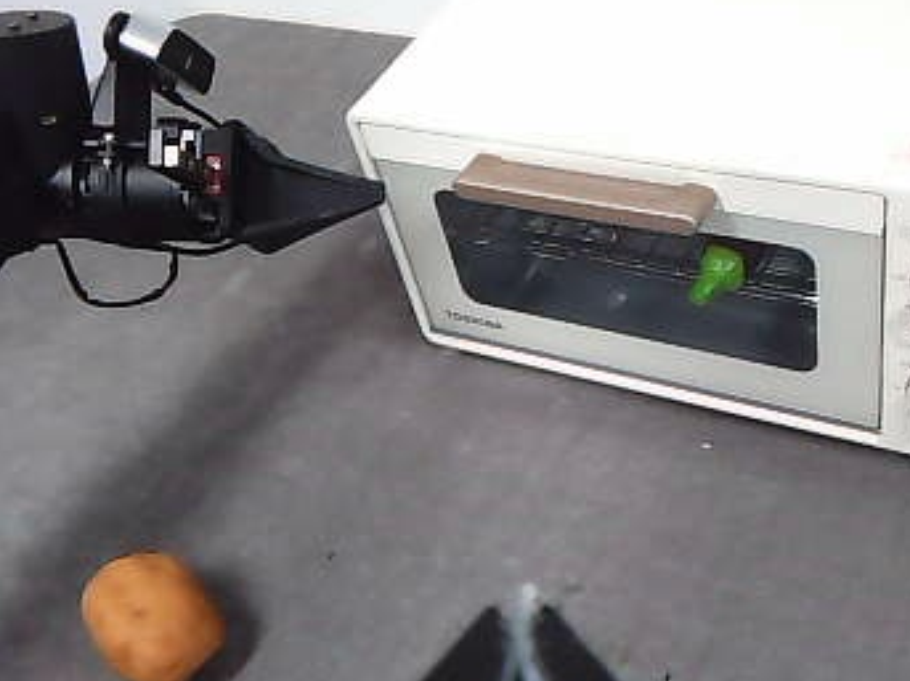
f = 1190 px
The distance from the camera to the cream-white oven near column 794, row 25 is 626 mm.
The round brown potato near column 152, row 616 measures 81 mm across.
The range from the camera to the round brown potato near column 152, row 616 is 627 mm.
